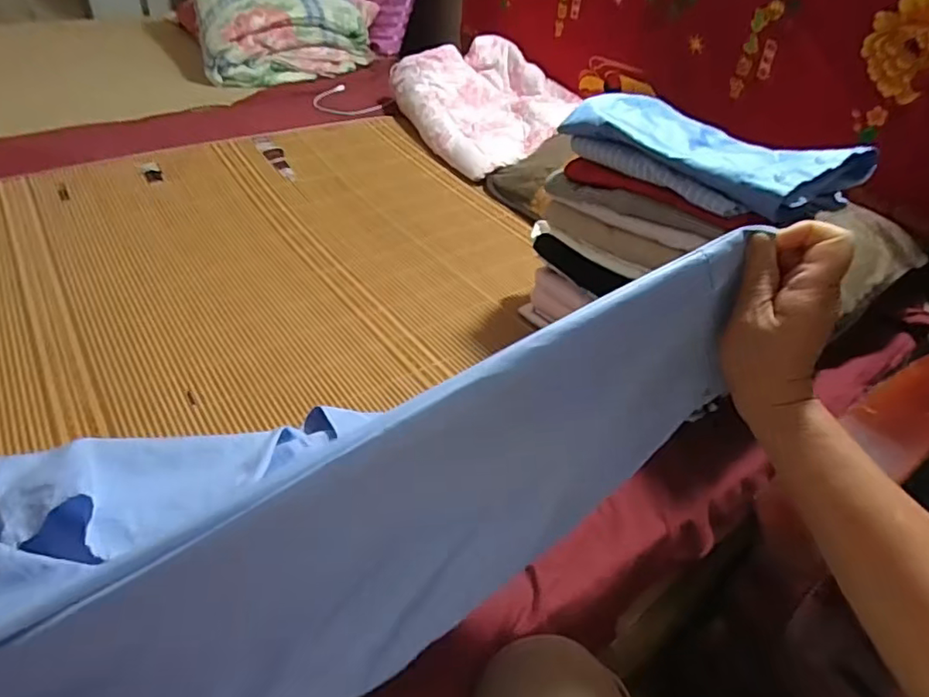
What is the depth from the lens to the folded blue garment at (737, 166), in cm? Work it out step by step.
Edges: (565, 118), (862, 185)
Physical size across the line of sight ≈ 33.5 cm
Size in pixels = √((862 − 565)² + (185 − 118)²) = 304 px
Focal length ≈ 580 px
Distance from the camera = focal length × physical size / size in pixels = 580 × 33.5 / 304 = 63.9 cm
